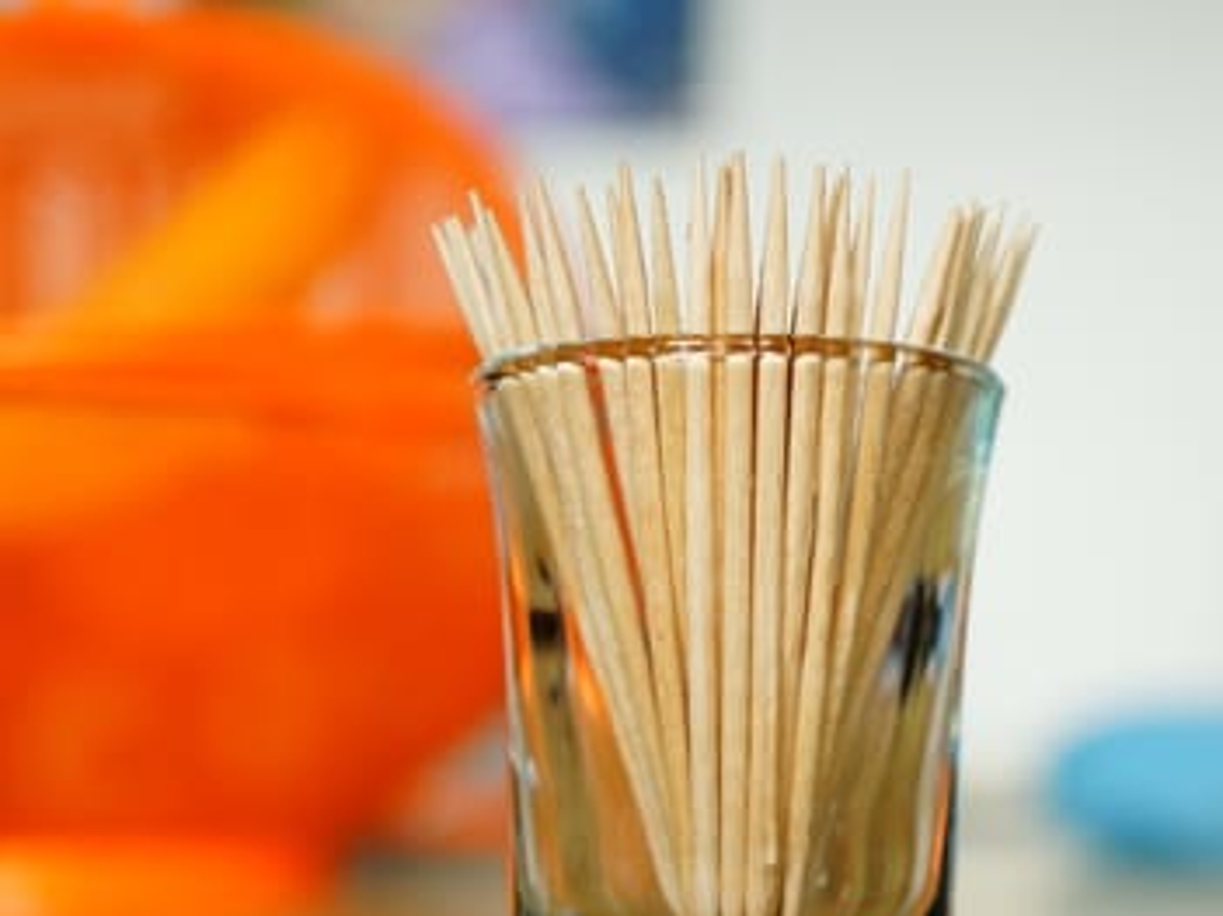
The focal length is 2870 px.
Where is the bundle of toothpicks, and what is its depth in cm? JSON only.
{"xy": [729, 485], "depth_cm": 23.3}
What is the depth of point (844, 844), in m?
0.243
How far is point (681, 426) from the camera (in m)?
0.233
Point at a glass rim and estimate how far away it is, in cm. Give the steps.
Position in the image: (729, 343)
Endpoints: (493, 356), (1001, 384)
Size in the image = sqrt((1001 - 493)^2 + (384 - 356)^2) = 509 px
Physical size ≈ 4.3 cm
Distance from the camera = focal length * physical size / size in the image = 2870 * 4.3 / 509 = 24.2 cm
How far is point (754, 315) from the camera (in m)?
0.234
